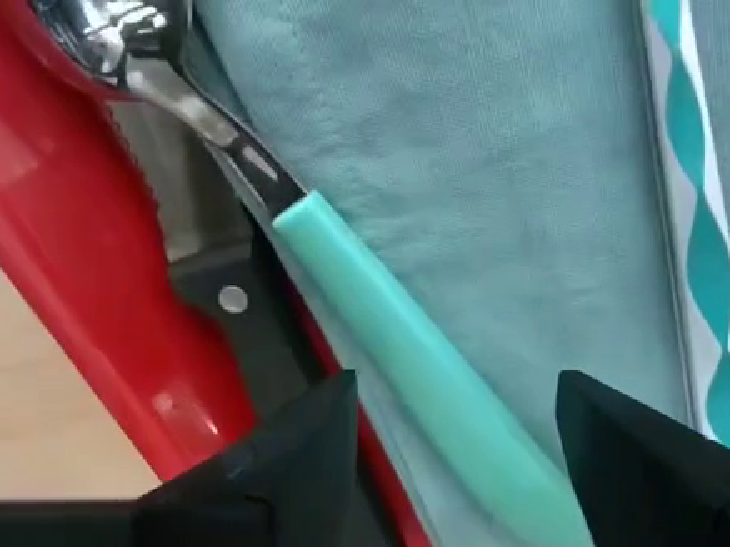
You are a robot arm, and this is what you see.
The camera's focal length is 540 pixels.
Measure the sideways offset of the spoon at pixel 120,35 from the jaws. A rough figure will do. left 0.06m
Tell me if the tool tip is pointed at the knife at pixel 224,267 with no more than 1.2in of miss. no
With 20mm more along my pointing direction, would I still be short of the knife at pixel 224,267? no
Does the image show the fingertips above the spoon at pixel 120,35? no
